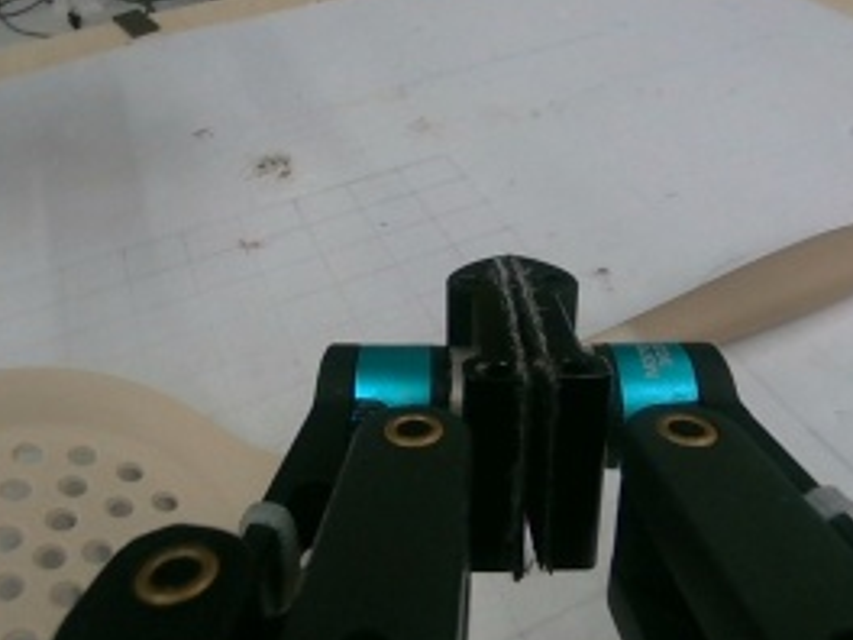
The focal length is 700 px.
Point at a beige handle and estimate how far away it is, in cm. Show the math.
Location: (786, 286)
Edge pixels: (742, 269), (768, 329)
Size in pixels = √((768 - 742)² + (329 - 269)²) = 65 px
Real size ≈ 2.1 cm
Distance = focal length · real size / size in pixels = 700 · 2.1 / 65 = 22.6 cm
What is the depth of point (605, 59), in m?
0.38
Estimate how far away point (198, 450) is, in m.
0.21
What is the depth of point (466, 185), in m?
0.30
